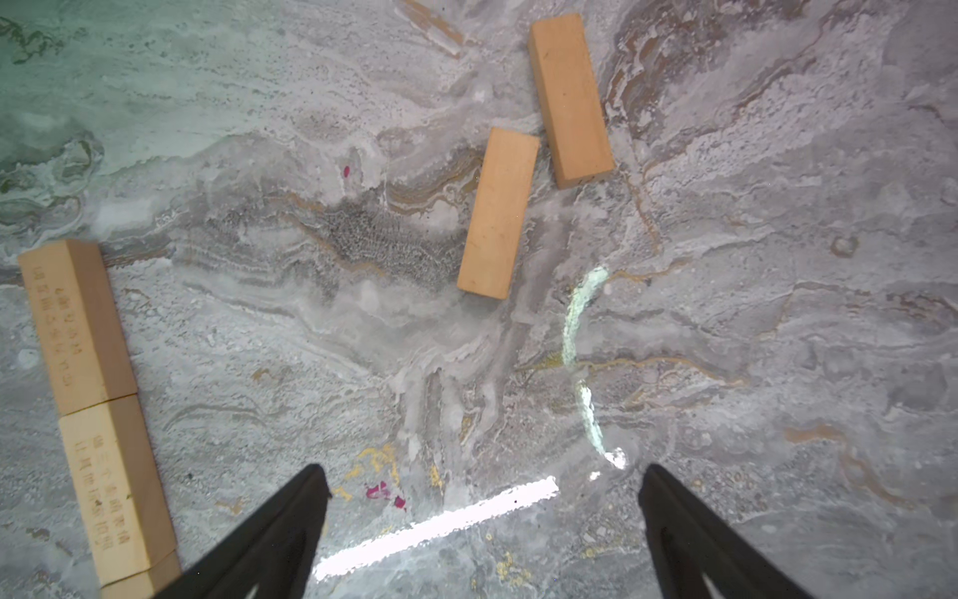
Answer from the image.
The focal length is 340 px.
Input: Exercise: find the lateral displacement from the fingertips to the slanted wood block seen at x=101, y=373.
(A) 17.8 cm right (B) 17.8 cm left
Output: B
Input: remaining fingertip advance to the slanted wood block seen at x=101, y=373?
(A) 3.3 cm (B) 6.1 cm (C) 1.7 cm (D) 0.9 cm
Output: B
